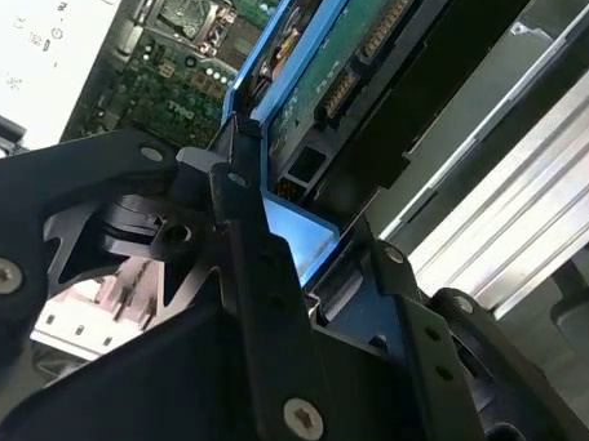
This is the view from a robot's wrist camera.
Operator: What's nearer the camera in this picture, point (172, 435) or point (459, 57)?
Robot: point (172, 435)
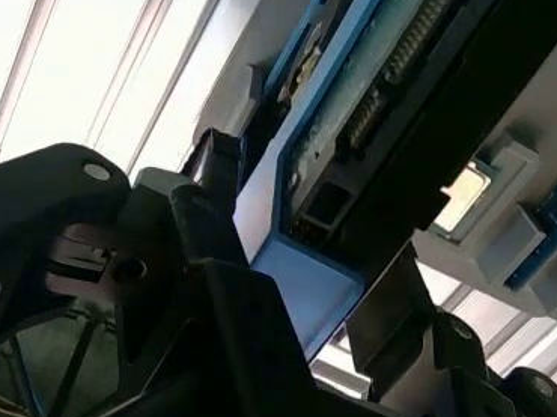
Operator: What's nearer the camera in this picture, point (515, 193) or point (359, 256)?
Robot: point (359, 256)
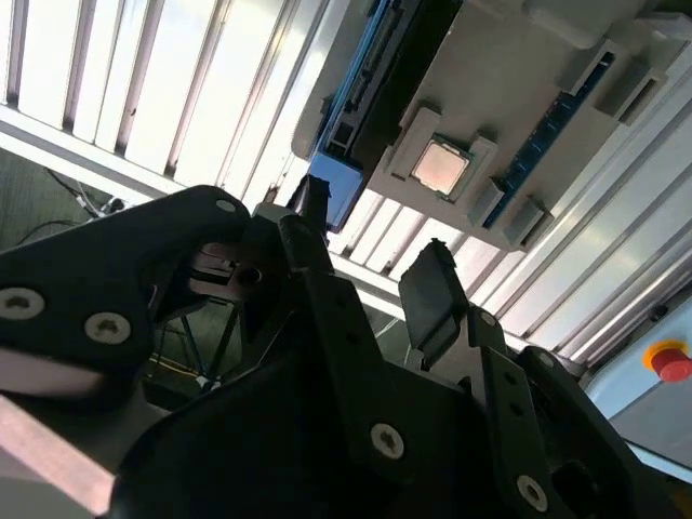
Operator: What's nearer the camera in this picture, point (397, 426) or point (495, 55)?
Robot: point (397, 426)
